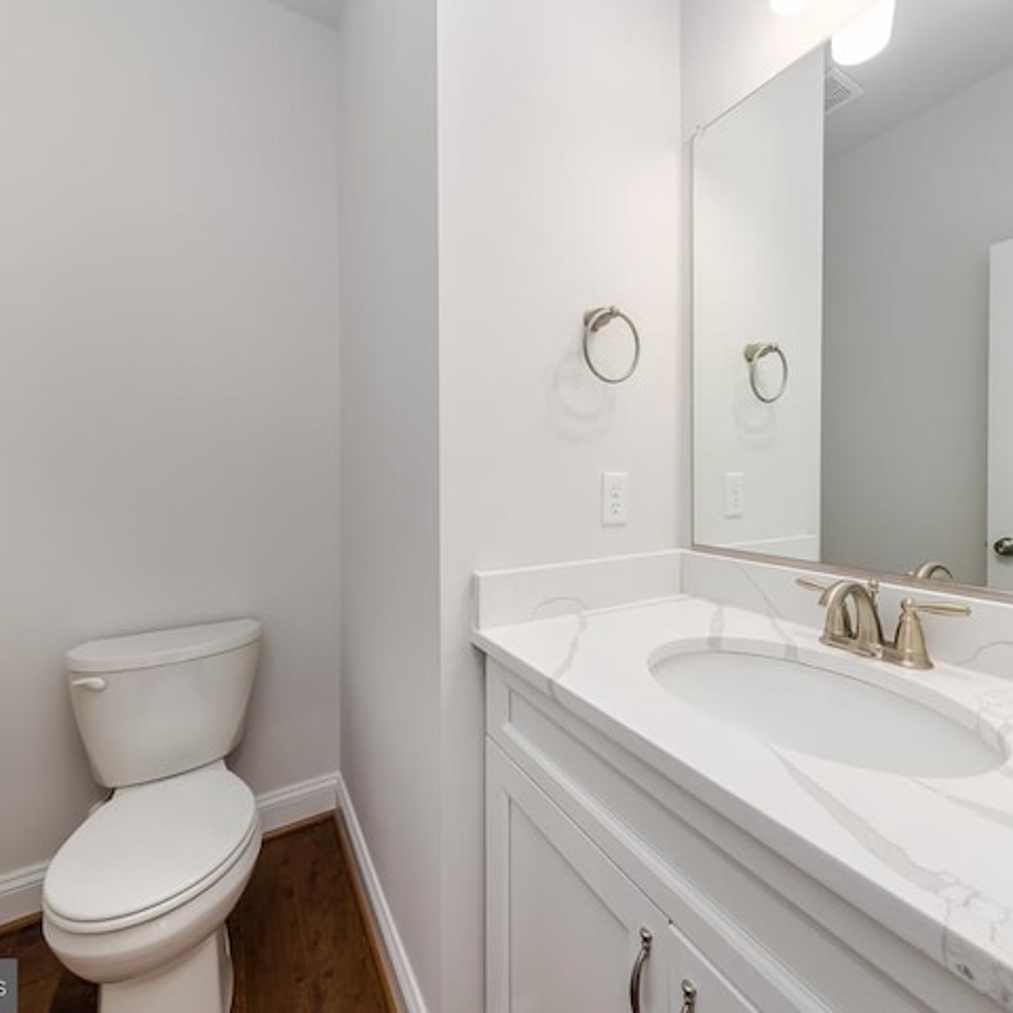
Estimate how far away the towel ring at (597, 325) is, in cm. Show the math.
Edges: (612, 306), (612, 385)
Physical size ≈ 16.0 cm
Size in pixels = 385 - 306 = 79 px
Focal length ≈ 530 px
Depth = focal length × physical size / size in pixels = 530 × 16.0 / 79 = 107.3 cm
